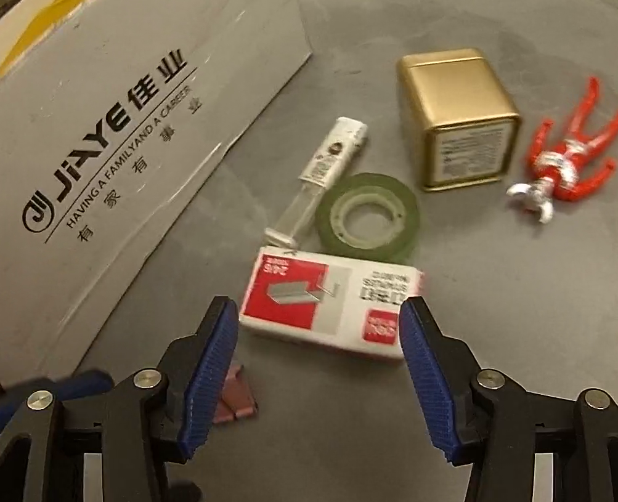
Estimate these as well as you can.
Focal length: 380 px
distance from camera to the point at (546, 324):
13.9 cm.
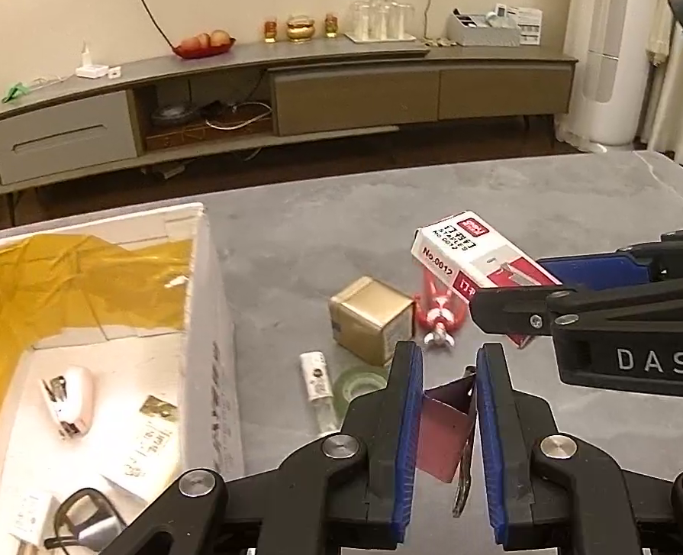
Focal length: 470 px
distance from camera to the point at (667, 463):
25.6 cm.
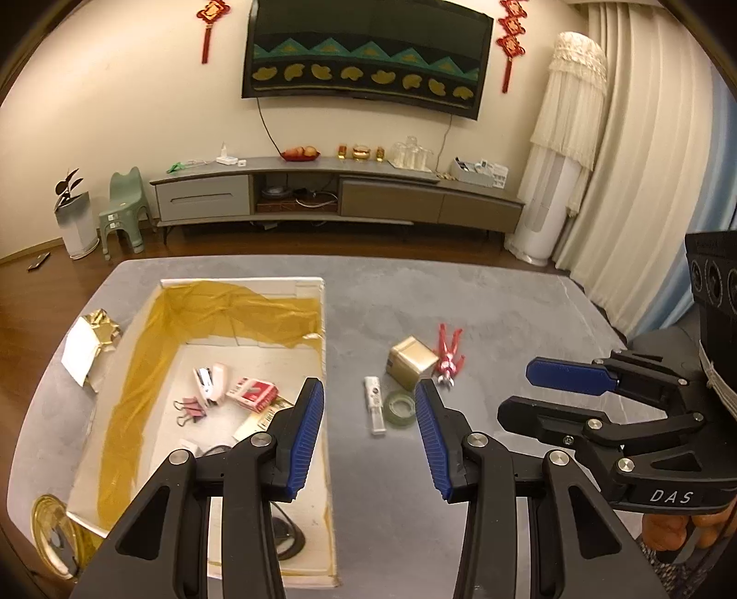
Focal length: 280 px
distance from camera to the point at (333, 124):
143.0 cm.
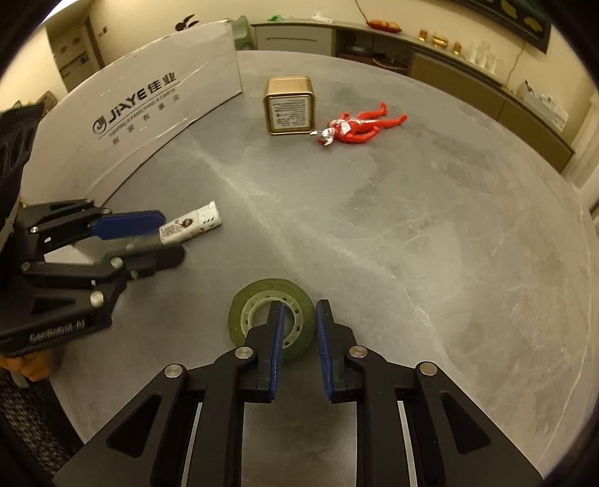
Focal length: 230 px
distance from camera to the point at (161, 109):
18.7 cm.
